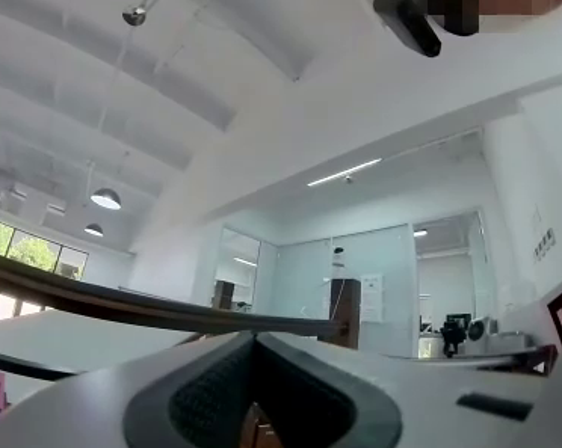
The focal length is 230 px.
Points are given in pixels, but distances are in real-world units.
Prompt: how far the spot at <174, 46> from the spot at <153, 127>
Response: 5.7ft

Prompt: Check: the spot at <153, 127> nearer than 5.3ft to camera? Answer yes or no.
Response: no

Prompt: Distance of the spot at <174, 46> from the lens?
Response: 7.6ft

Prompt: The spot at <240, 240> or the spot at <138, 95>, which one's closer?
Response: the spot at <138, 95>

